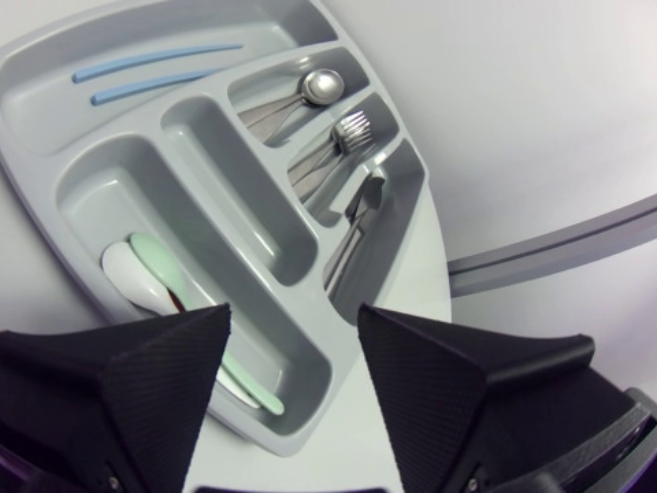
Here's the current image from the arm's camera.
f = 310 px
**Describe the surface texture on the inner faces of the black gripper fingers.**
The black gripper fingers have fine parallel ridges on them.

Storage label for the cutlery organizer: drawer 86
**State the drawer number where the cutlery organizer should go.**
The cutlery organizer should go in drawer 86.

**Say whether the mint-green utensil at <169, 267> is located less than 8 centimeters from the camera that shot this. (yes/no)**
No

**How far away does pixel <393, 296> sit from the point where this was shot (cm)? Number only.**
34.8

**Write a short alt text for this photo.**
A robot gripper hovers over a grey cutlery tray with utensils sorted into its compartments.

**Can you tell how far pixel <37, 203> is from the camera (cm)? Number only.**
8.6

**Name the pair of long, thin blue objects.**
Blue chopsticks

